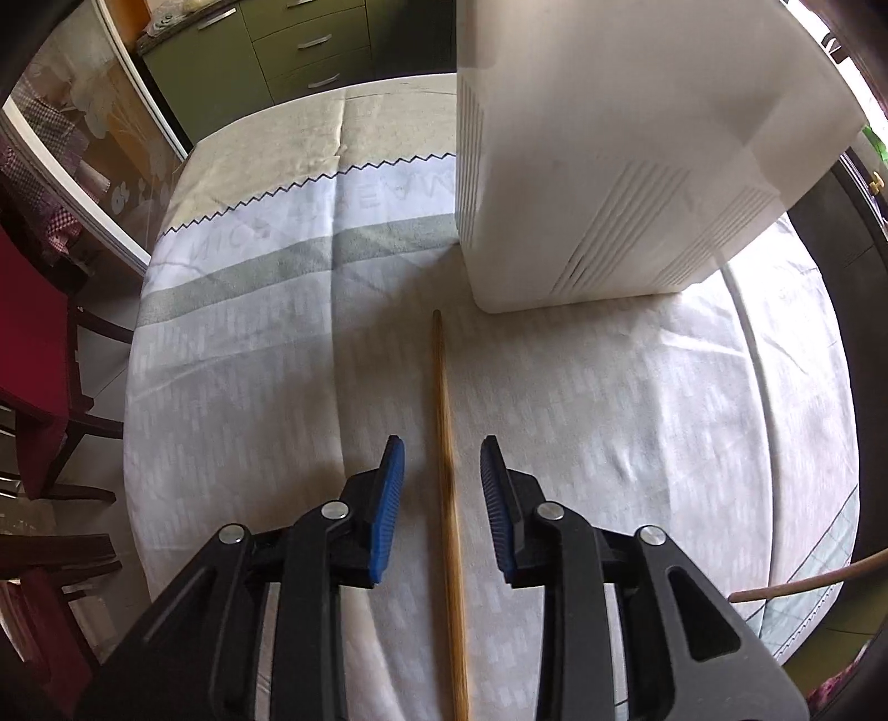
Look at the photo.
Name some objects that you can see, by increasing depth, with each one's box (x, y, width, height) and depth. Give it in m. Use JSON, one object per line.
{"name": "wooden stick", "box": [433, 310, 37, 411], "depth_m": 0.122}
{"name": "white tablecloth", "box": [124, 77, 733, 644], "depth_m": 0.154}

